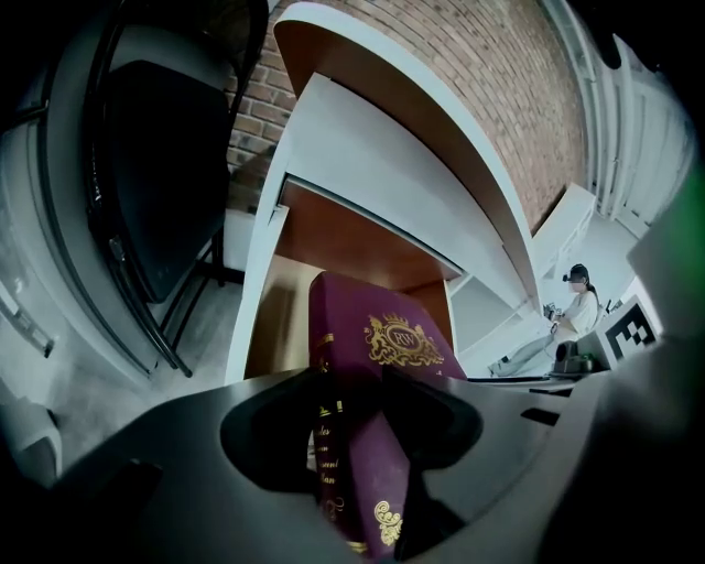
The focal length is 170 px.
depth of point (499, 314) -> 17.3 inches.
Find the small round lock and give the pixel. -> I can't find the small round lock in this picture.
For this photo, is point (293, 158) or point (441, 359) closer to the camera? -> Point (293, 158).
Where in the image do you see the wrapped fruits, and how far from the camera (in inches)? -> I can't see the wrapped fruits here.
